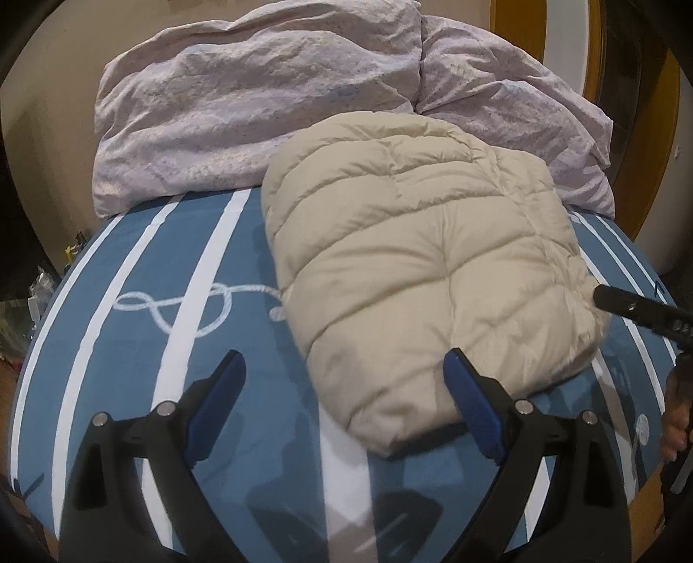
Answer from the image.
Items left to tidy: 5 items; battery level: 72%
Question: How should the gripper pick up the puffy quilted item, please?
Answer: Grip an edge gently, then lift slowly

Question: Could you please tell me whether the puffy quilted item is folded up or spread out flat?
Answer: Folded up

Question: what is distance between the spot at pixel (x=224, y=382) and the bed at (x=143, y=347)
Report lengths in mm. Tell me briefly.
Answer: Around 171mm.

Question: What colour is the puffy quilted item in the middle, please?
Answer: Beige

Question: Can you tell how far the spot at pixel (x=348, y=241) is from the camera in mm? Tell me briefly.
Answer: Looks like 156mm.

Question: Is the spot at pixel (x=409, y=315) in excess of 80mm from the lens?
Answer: Yes.

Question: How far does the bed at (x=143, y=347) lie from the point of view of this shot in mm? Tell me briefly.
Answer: Its depth is about 184mm.

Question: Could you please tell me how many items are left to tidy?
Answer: There are 5 items left to tidy.

